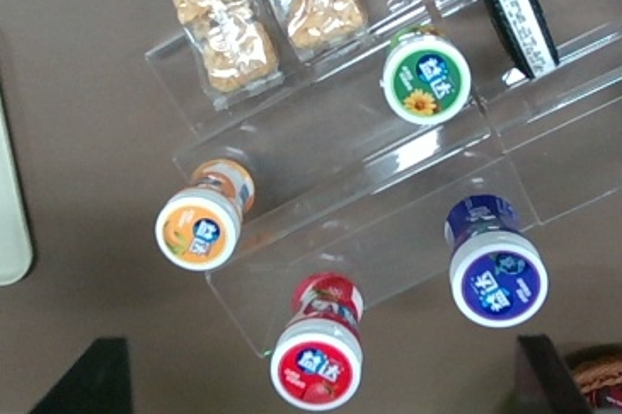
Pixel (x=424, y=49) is 6.7 inches above the tabletop.
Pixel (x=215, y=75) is 2.0 inches above the tabletop.
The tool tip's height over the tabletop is 17.3 inches.
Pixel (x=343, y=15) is 2.0 inches above the tabletop.
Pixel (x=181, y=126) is 0.0 inches above the tabletop.
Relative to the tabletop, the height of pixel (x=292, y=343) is 9.0 inches.
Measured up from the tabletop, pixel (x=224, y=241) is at 6.6 inches.
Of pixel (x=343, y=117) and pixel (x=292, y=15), pixel (x=292, y=15) is higher.
